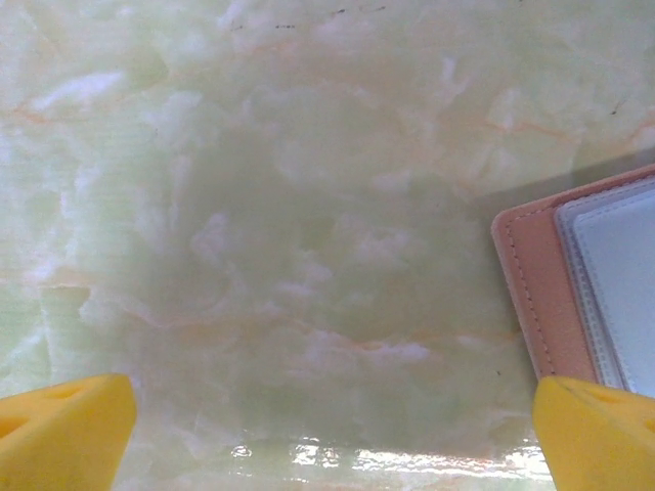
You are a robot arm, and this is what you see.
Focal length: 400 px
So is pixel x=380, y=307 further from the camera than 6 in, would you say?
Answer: Nope
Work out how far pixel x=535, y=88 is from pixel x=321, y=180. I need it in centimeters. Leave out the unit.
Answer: 6.6
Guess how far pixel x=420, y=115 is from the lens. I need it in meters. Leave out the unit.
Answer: 0.116
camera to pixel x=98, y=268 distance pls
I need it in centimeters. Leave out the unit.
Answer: 12.2
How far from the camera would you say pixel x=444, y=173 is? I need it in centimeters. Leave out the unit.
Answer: 11.5
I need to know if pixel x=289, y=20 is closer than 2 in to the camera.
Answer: Nope
